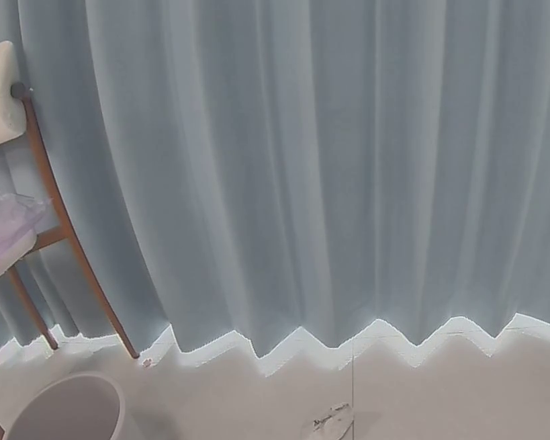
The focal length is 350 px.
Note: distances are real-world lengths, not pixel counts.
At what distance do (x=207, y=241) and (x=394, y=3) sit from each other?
2.016ft

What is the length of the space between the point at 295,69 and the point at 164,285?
1.747 ft

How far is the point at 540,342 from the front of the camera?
2.112 ft

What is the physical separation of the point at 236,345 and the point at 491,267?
67.0cm

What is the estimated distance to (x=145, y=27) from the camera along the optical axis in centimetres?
65.1

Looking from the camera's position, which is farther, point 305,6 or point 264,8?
point 264,8

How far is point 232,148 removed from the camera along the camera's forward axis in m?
0.668

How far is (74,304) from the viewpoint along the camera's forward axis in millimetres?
966

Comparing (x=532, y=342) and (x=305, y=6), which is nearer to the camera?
(x=305, y=6)

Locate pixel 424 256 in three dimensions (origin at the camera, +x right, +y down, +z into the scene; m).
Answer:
(0.286, 0.065, 0.630)

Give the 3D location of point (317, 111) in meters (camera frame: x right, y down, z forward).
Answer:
(0.065, -0.181, 0.588)

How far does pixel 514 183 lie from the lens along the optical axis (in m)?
0.559

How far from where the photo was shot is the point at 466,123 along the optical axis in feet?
1.802

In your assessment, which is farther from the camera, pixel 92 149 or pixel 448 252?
pixel 92 149

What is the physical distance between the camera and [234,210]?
27.13 inches

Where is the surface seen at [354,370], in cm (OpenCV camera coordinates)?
(16.9, 33.9, 73.0)

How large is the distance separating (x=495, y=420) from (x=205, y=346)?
742mm

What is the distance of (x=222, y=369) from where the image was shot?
2.713 feet

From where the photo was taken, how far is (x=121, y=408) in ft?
1.531

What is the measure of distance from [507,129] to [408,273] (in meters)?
0.346

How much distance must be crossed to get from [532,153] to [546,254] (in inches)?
10.08
